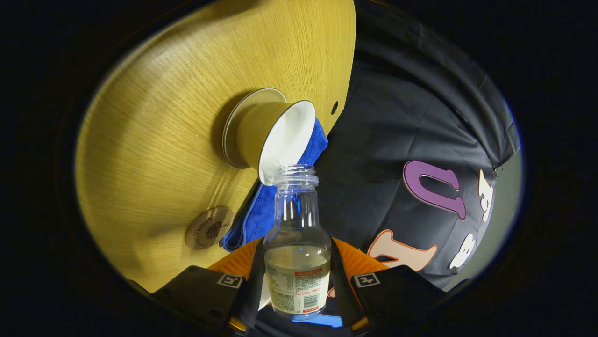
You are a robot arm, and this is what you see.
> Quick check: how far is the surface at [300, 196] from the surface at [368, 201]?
0.414 m.
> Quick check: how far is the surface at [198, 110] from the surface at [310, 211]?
0.133 m.
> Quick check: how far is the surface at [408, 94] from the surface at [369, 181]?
0.441 m.
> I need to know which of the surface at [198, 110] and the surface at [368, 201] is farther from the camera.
The surface at [368, 201].
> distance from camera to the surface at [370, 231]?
0.400 m.
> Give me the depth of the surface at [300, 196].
0.111 m.
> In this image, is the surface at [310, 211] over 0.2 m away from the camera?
No.
